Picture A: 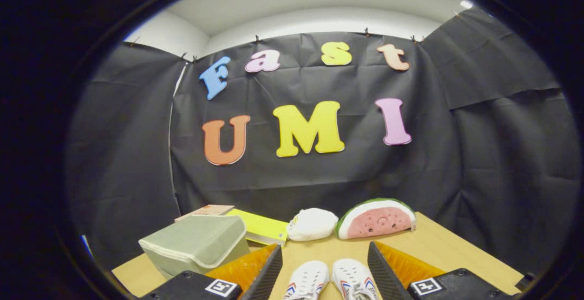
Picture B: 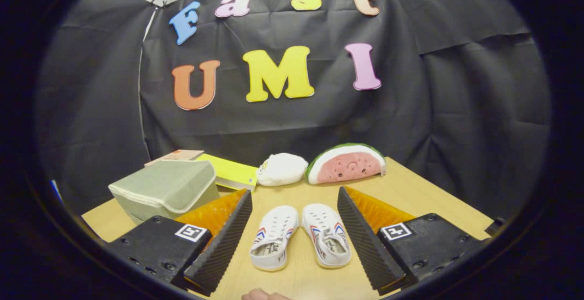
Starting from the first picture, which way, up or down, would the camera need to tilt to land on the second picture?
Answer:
down
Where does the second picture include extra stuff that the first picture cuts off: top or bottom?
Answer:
bottom
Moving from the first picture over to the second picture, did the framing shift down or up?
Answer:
down
